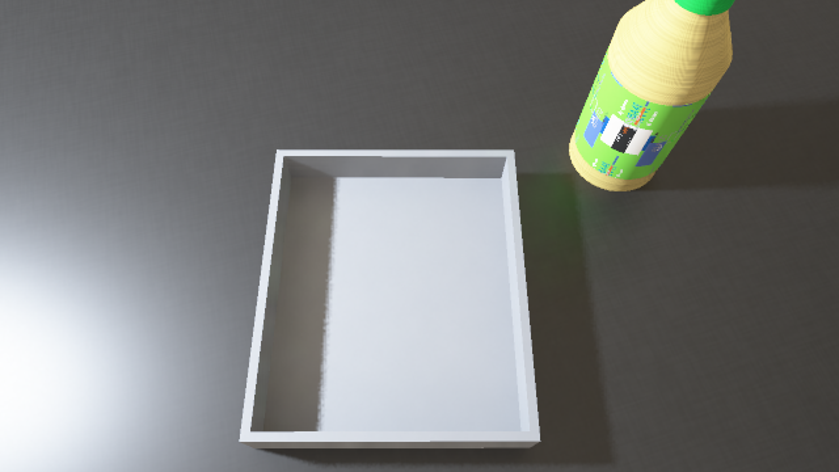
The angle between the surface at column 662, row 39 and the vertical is 30°.
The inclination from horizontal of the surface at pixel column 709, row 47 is 60°.
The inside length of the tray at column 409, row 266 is 0.160 m.
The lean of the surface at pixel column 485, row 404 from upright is 90°.
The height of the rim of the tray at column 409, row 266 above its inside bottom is 0.025 m.
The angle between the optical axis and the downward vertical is 26°.
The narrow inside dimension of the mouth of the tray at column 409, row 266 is 0.136 m.
